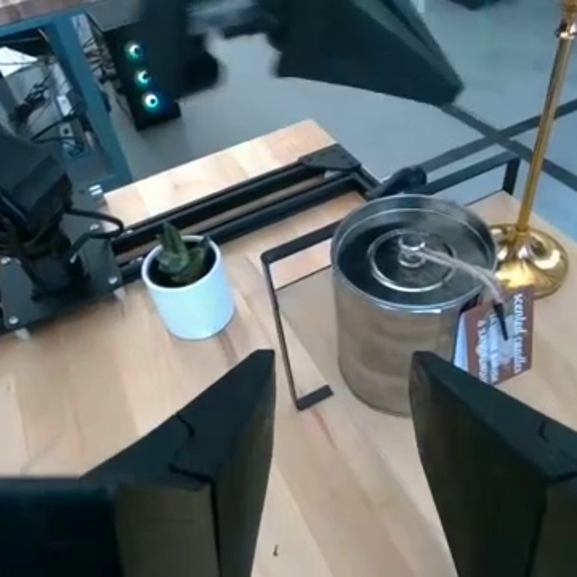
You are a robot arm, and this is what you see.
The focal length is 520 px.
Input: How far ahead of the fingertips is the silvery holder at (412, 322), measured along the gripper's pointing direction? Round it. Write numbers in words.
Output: four inches
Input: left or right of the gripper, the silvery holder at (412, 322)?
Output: right
